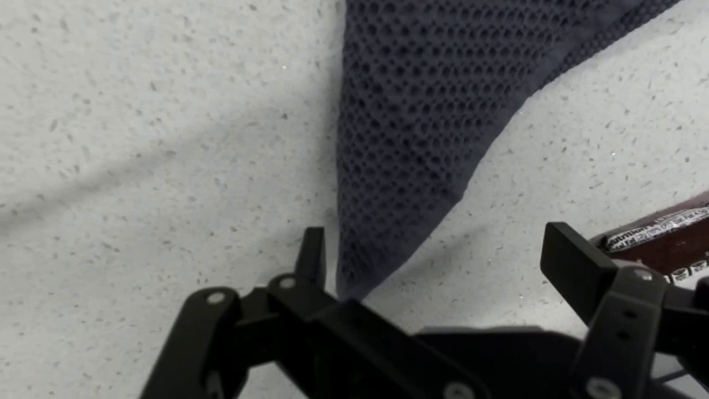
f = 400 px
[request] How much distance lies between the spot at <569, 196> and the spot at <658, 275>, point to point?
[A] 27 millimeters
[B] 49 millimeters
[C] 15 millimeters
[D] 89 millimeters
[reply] D
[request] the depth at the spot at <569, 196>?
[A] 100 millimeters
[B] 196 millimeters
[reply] B
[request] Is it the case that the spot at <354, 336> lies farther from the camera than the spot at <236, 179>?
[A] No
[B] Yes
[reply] A
